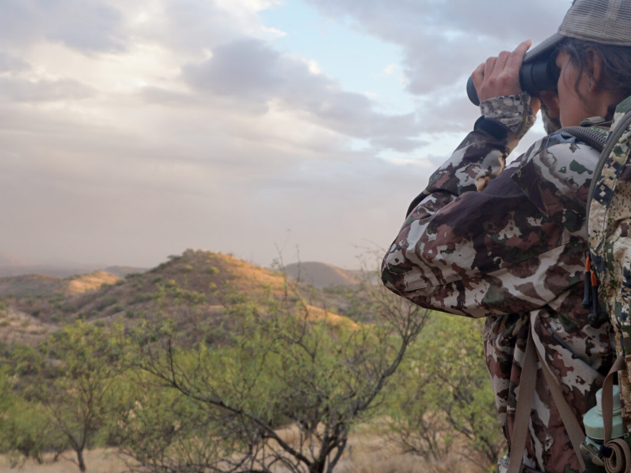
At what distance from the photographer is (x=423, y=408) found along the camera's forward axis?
8.41 metres

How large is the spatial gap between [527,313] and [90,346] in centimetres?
1465

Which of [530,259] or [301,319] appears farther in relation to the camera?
[301,319]

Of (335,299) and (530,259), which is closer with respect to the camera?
(530,259)

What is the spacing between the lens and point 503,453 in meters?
1.38

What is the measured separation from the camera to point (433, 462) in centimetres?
864

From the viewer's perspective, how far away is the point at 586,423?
107cm

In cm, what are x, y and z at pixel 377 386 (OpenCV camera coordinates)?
(70, 171, 718)

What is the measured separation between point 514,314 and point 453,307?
13cm

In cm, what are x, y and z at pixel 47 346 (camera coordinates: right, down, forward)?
(-690, 288, 1625)

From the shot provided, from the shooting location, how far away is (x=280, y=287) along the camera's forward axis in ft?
25.6

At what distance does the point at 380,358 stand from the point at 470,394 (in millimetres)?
1773

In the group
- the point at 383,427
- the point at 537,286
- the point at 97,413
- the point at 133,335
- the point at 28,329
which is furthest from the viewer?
the point at 28,329

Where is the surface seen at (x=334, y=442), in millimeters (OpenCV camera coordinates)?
(213, 2366, 7206)

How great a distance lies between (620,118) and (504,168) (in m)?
0.26

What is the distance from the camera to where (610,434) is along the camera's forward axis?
1.02 meters

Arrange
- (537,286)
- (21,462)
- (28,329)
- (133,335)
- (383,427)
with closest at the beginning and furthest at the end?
(537,286), (133,335), (383,427), (21,462), (28,329)

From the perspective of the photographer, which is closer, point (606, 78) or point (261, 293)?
point (606, 78)

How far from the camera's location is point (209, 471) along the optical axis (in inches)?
274

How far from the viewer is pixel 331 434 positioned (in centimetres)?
727

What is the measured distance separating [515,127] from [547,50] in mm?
178

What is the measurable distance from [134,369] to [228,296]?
1.42 meters

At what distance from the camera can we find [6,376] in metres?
21.7
